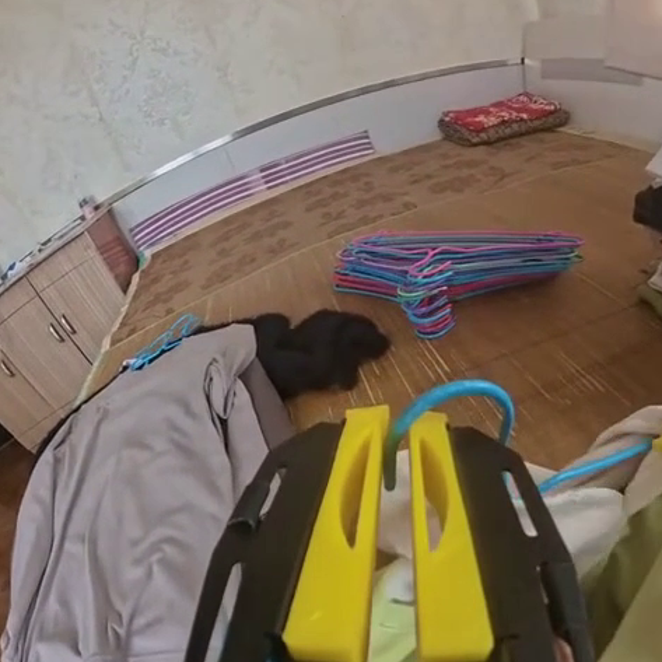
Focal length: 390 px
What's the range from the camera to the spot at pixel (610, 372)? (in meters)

0.435 meters or so.

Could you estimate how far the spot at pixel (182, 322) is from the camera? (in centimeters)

Maybe 97.8 centimeters.

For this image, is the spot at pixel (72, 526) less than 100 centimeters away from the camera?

Yes

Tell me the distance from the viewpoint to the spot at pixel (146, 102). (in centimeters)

Its depth is about 161.1 centimeters.

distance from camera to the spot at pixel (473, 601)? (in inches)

2.2 inches, roughly.

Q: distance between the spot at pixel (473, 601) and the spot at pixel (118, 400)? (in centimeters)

I'd say 82.0 centimeters.

